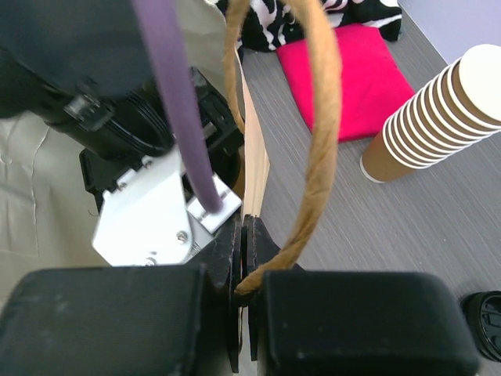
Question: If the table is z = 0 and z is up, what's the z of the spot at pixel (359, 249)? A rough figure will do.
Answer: 0 cm.

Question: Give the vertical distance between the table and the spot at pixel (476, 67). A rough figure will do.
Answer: 22 cm.

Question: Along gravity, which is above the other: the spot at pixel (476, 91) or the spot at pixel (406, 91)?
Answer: The spot at pixel (476, 91).

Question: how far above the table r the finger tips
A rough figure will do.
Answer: 27 cm.

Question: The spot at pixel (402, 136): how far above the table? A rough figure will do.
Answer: 12 cm.

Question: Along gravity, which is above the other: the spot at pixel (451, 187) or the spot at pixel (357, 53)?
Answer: The spot at pixel (357, 53).

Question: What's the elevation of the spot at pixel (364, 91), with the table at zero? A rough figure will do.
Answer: 3 cm.

